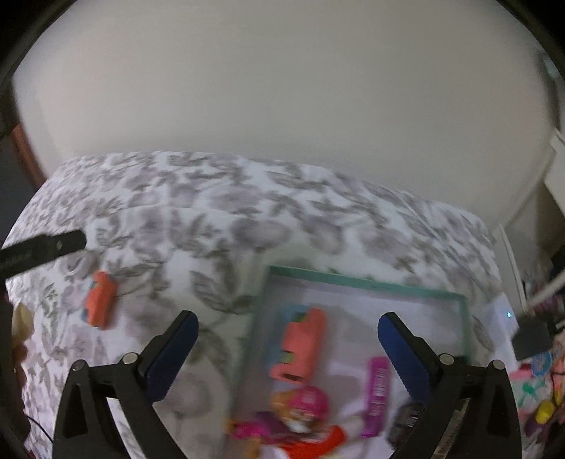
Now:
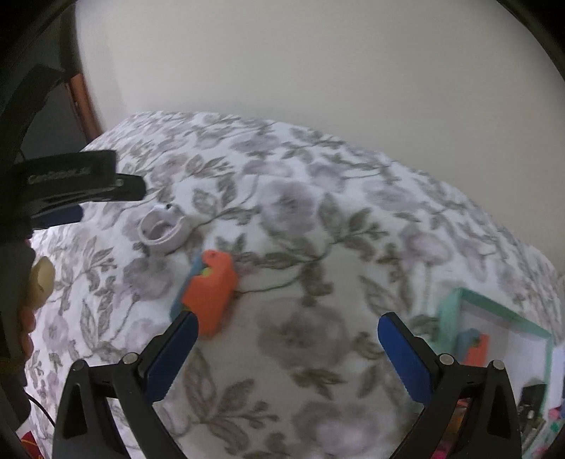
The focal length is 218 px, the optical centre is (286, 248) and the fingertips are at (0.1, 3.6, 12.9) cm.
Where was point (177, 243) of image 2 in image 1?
[86, 270]
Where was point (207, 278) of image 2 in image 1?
[95, 290]
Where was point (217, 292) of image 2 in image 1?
[101, 297]
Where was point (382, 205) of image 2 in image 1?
[222, 206]
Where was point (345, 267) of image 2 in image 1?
[181, 265]
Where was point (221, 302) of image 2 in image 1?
[105, 305]
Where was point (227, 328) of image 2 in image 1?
[110, 322]
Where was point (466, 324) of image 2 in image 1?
[288, 299]
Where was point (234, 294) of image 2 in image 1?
[114, 298]
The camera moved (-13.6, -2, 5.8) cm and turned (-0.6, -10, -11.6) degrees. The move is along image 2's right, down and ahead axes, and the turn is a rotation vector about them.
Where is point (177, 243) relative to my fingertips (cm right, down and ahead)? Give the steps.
Match in image 1: (86, 270)
Lens distortion: too large to triangulate
Depth by eye ≈ 19.6 cm
Right of the camera ≈ -10.7 cm
Down from the camera ≈ -0.6 cm
Offset = (right, down, depth) − fingertips = (-10.7, -0.6, 19.6) − (0.1, 3.6, 12.9) = (-10.8, -4.2, 6.7) cm
Between the fingers? no
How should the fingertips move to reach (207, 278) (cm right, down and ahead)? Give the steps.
Match in image 1: (95, 290)
Lens distortion: too large to triangulate
Depth by eye ≈ 16.1 cm
Right of the camera ≈ -6.2 cm
Down from the camera ≈ 2.3 cm
Offset = (right, down, depth) − fingertips = (-6.2, 2.3, 16.1) − (0.1, 3.6, 12.9) = (-6.3, -1.3, 3.2) cm
Between the fingers? no
